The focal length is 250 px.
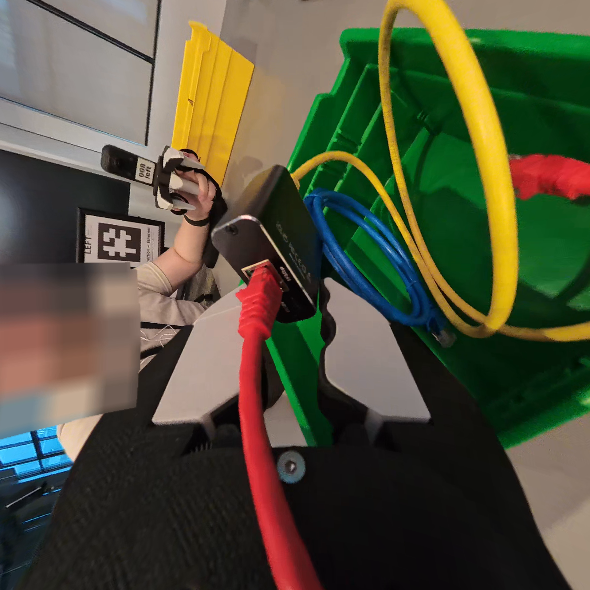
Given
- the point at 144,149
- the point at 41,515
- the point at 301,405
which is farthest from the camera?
the point at 41,515

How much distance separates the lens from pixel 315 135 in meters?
0.187

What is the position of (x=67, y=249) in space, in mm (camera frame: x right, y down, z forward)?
(-1400, -277, 1521)

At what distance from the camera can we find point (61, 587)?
3.7cm

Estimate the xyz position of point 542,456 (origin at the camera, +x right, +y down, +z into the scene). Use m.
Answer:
(0.149, 0.097, 0.149)

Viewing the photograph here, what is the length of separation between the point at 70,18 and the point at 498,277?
10.872ft

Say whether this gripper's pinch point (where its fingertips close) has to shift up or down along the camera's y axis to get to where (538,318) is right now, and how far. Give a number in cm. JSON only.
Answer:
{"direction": "down", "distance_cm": 2.1}

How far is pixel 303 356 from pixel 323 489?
270 millimetres

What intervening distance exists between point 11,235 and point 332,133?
1994mm

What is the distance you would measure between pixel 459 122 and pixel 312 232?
0.137m

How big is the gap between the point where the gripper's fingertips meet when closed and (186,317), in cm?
60.9

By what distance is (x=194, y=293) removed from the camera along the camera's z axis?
329.0cm

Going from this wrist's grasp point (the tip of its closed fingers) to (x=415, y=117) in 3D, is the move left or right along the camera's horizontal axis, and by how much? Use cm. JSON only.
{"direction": "right", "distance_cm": 9.8}

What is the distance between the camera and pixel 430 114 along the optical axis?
18.1 cm

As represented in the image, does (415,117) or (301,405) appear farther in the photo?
(301,405)

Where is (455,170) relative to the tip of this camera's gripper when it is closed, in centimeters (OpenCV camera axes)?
(12.6, -9.0, 4.7)

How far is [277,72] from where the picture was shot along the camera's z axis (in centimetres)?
43.0

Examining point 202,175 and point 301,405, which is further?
point 202,175

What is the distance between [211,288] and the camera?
10.247 feet

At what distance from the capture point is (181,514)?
44mm

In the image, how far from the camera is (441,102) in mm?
155

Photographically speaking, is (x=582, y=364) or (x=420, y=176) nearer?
(x=582, y=364)

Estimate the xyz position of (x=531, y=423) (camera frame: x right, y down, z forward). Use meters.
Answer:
(0.079, 0.043, 0.082)

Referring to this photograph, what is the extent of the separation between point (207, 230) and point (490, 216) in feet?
2.175

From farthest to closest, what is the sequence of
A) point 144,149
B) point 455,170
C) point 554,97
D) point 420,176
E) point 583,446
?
point 144,149
point 420,176
point 455,170
point 583,446
point 554,97

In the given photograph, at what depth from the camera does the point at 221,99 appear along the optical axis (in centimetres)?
51.8

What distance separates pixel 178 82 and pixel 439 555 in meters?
3.277
